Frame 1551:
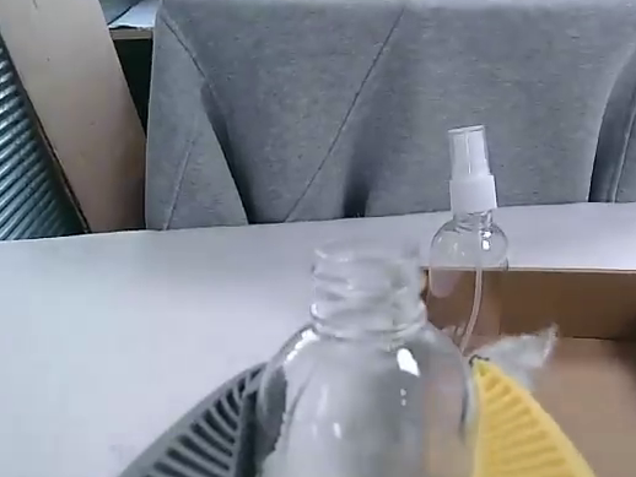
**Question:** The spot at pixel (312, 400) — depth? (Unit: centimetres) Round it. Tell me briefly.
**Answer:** 10cm or so.

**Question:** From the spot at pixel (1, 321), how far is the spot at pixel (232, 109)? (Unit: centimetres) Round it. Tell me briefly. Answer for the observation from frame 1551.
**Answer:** 24cm

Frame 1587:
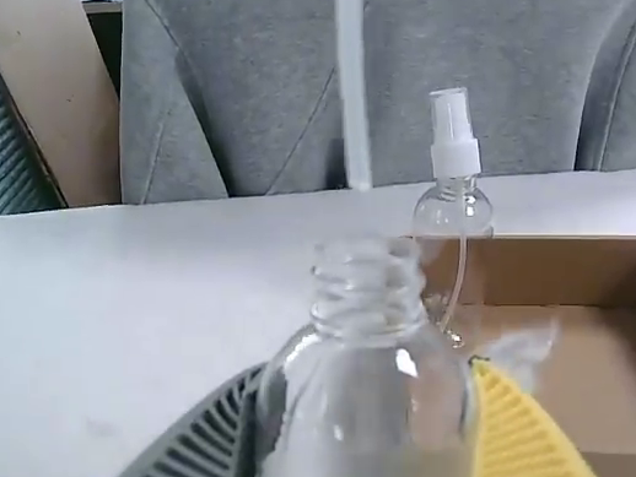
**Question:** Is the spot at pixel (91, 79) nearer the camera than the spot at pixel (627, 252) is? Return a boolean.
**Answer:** False

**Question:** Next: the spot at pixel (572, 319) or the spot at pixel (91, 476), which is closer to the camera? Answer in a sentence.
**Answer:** The nearer one is the spot at pixel (91, 476).

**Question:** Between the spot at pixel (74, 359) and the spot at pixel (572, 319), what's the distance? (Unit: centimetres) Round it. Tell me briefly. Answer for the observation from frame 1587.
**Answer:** Approximately 31cm.

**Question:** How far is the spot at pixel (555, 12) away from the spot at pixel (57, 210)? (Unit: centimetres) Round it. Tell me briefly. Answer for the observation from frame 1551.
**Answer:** Straight line: 106cm.

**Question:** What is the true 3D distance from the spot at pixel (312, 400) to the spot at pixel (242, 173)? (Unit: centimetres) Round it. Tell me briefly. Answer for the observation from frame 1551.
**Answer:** Straight line: 44cm.

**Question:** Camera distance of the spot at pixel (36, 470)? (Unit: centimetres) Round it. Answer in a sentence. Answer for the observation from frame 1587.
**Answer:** That's 28cm.

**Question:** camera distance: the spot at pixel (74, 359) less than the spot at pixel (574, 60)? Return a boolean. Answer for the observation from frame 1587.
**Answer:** True

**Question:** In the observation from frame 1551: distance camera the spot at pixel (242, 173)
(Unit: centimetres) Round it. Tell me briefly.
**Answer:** Looks like 53cm.

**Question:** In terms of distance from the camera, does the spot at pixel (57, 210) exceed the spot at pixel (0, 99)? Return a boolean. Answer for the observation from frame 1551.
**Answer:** True

